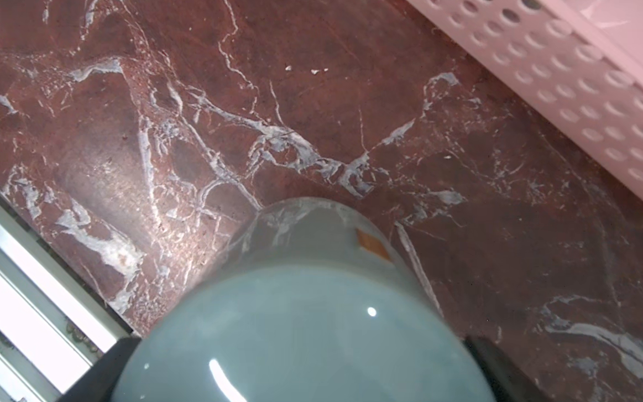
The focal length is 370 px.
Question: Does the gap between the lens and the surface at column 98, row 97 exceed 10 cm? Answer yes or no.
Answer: yes

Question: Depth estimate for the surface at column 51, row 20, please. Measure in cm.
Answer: 19.9 cm

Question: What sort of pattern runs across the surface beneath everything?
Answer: Whitish marble-like veins

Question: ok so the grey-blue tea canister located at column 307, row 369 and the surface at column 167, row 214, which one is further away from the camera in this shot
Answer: the surface at column 167, row 214

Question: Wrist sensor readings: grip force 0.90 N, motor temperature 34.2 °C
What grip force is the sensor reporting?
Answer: The grip force is 0.90 N.

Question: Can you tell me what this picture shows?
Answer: A glossy, pale grey-blue rounded object is seen close up over a reddish-brown marbled surface, with part of a pink basket with holes at the upper right and pale metallic strips at the lower left.

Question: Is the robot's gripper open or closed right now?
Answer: It is open, with its dark fingertips spread apart at the bottom of the view.

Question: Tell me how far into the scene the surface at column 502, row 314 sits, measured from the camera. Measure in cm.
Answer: 22.5 cm

